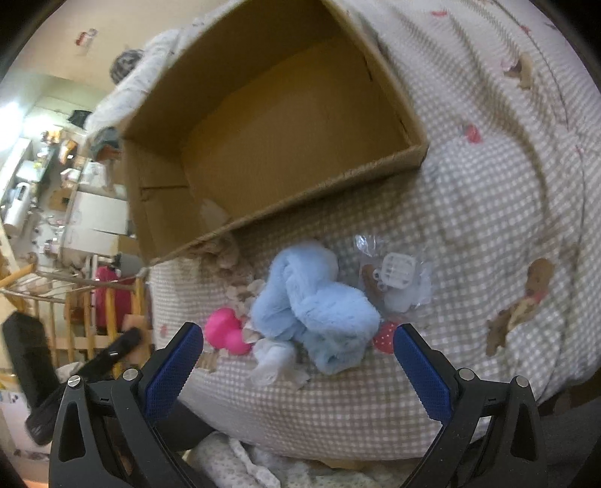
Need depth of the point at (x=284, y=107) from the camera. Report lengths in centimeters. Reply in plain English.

It's roughly 20.6 cm from the lens.

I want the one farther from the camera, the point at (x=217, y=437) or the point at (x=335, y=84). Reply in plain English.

I think the point at (x=217, y=437).

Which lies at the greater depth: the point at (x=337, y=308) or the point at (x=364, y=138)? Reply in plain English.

The point at (x=364, y=138) is more distant.

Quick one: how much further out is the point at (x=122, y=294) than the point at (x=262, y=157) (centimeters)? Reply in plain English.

Close to 108.1 cm.

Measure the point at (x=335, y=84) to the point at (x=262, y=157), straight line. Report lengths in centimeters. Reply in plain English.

Estimated: 11.0 cm.

